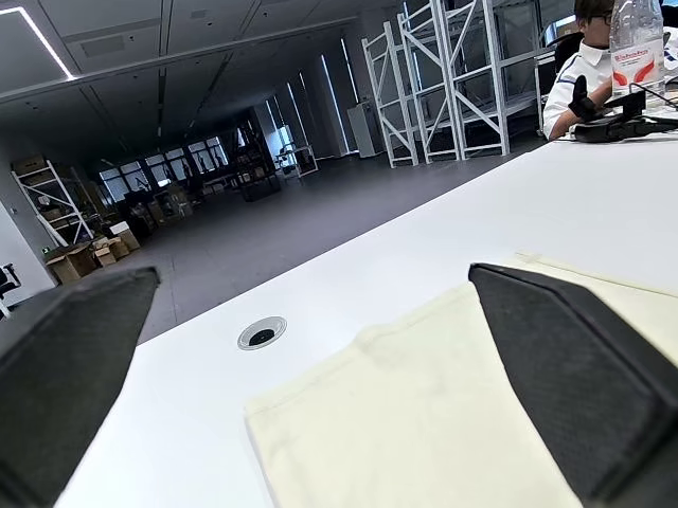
Between the spot at pixel (555, 212) and the spot at pixel (624, 135), the object deeper in the scene is the spot at pixel (624, 135).
Taking depth into account, the spot at pixel (649, 237) and the spot at pixel (486, 240) are 171 millimeters apart.
The spot at pixel (624, 135) and the spot at pixel (252, 454) are 879 millimeters apart.
In this image, the depth of the spot at pixel (486, 240) is roughly 464 millimeters.
The estimated distance from the spot at pixel (131, 293) to the spot at pixel (555, 212) is 549 millimeters.
